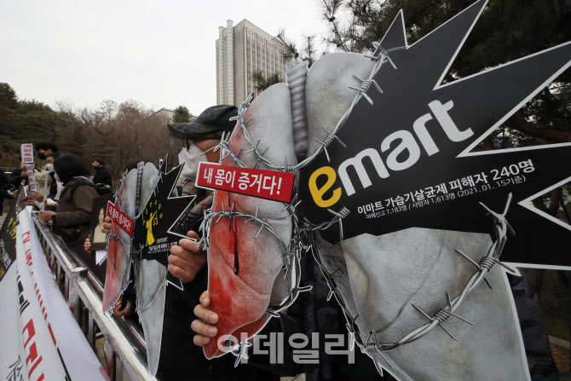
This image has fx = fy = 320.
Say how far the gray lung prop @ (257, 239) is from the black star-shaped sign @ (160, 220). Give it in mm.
409

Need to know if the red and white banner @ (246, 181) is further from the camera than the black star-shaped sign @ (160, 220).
no

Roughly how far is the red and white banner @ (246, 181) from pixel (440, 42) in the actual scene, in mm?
390

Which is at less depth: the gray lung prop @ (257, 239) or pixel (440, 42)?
pixel (440, 42)

